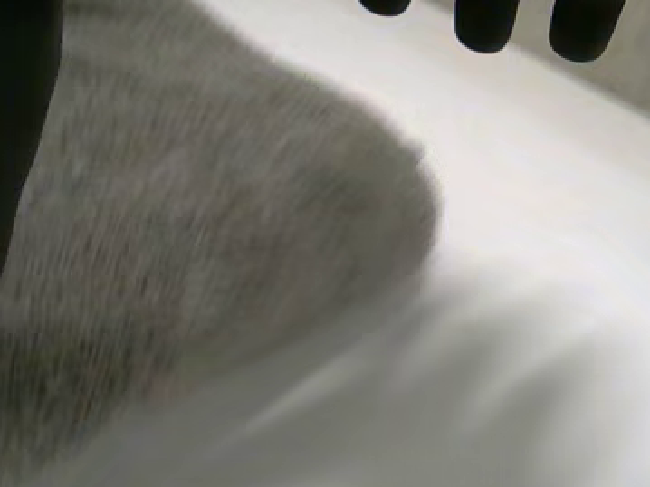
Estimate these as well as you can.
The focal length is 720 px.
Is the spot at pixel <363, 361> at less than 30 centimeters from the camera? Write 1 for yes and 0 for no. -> 1
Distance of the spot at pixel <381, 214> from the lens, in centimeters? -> 28.9 centimeters.
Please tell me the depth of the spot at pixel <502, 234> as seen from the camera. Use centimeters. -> 30.9 centimeters.
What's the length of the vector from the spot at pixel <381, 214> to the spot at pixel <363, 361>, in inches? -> 3.5 inches.
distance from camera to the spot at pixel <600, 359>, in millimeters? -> 247 millimeters.
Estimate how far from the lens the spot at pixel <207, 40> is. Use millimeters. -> 388 millimeters.
